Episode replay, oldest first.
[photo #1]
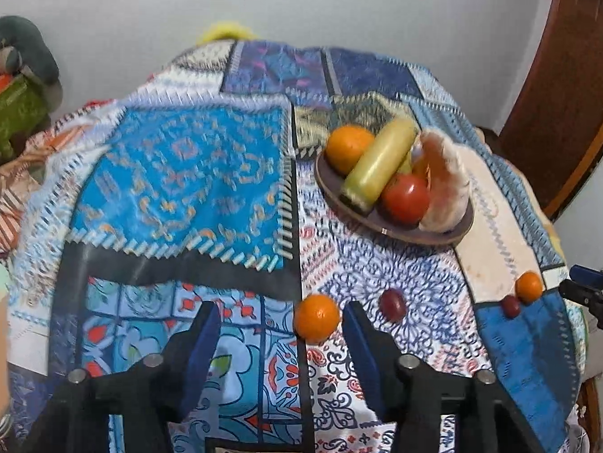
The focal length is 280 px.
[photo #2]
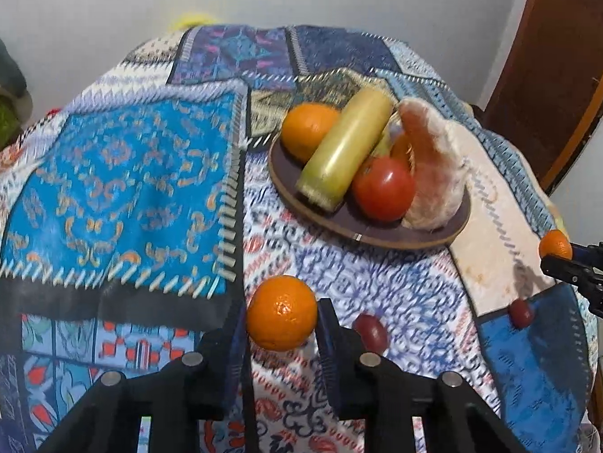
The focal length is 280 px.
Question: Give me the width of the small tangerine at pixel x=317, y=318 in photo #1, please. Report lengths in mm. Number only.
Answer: 35

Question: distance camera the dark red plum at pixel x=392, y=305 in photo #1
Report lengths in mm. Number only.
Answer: 203

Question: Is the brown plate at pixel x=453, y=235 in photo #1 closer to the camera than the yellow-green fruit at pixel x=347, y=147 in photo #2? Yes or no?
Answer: no

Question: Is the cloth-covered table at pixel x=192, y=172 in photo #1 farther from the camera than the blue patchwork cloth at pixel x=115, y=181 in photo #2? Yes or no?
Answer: yes

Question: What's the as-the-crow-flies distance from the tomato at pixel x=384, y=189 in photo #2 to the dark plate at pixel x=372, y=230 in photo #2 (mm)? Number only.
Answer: 34

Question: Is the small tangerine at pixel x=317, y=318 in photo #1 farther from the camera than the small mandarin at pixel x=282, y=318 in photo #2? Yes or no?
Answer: yes

